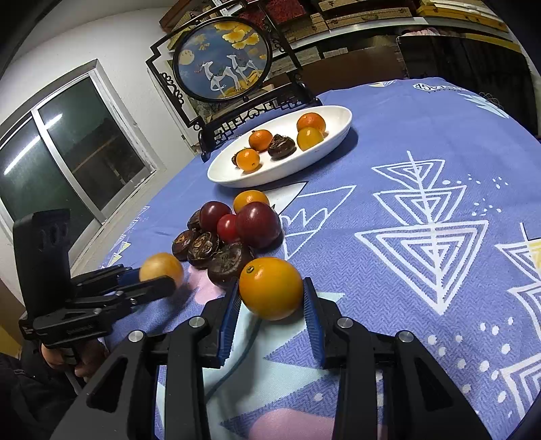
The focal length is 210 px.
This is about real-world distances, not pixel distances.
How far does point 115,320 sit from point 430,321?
0.660 feet

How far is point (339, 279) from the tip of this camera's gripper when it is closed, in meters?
0.043

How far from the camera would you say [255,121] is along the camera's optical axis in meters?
0.602

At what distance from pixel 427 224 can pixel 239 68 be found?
0.640 metres

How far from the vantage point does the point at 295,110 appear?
58.8 centimetres

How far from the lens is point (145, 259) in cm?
29.1

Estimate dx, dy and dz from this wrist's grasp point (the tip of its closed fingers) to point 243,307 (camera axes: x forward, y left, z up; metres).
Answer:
(0.016, 0.022, -0.020)

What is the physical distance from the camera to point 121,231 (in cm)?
109.8

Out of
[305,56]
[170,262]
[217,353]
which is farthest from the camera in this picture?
[305,56]

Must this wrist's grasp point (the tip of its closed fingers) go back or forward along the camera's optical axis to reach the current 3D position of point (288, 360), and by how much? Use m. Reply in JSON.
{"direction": "back", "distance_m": 0.027}

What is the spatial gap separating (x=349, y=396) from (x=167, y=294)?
0.155 metres

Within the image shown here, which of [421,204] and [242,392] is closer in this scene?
[242,392]

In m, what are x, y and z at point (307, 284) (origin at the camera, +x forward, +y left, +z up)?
(0.111, -0.019, -0.030)

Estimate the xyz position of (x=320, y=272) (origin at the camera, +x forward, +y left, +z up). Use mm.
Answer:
(141, -34, -29)

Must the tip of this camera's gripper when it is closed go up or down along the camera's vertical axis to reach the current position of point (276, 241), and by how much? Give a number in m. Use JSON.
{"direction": "up", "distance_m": 0.027}

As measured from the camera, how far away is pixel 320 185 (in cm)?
22.1

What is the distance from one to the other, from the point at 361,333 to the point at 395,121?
1.078ft

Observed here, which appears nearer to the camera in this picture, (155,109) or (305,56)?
(305,56)

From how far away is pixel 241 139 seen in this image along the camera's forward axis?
40.9 cm

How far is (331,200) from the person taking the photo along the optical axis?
195 mm

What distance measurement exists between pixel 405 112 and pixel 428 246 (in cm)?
29.8

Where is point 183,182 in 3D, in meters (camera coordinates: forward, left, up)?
(0.514, 0.238, 0.128)

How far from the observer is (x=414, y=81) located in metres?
0.394

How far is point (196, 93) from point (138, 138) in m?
1.022

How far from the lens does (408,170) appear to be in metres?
0.171

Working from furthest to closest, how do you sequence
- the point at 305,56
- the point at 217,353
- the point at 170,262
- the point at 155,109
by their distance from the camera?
the point at 155,109 > the point at 305,56 > the point at 170,262 > the point at 217,353

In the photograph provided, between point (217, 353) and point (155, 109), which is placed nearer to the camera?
point (217, 353)
